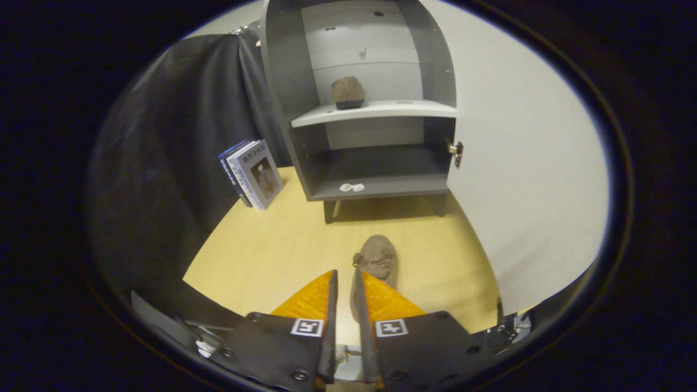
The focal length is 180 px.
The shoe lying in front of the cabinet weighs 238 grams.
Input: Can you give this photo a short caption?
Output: Gripper reaching toward a shoe by an open cabinet
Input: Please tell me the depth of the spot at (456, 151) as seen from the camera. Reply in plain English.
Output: The camera is 13.3 cm from the spot at (456, 151).
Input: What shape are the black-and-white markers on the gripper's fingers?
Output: Roughly square
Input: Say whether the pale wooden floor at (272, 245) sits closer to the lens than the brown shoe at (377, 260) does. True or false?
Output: False
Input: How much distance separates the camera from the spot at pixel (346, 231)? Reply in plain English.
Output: 20.8 cm, roughly.
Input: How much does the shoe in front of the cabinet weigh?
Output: The shoe weighs 238 grams.
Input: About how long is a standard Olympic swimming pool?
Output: An Olympic swimming pool is 50 metres long.
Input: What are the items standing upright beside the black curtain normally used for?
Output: They look like books, which are normally used for reading.
